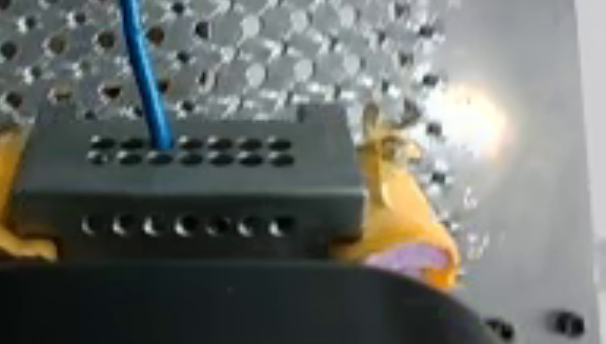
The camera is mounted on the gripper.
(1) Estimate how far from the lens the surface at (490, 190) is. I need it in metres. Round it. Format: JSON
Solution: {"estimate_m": 0.40}
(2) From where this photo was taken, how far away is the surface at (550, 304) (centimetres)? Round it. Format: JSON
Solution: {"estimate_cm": 41}
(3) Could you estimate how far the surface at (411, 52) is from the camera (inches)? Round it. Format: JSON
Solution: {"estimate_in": 15}
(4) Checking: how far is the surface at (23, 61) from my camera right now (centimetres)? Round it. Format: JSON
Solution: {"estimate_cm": 37}
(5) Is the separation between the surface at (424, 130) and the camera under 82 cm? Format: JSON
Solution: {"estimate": true}
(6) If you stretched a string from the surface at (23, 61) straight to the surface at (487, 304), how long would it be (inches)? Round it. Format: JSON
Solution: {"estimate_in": 8}
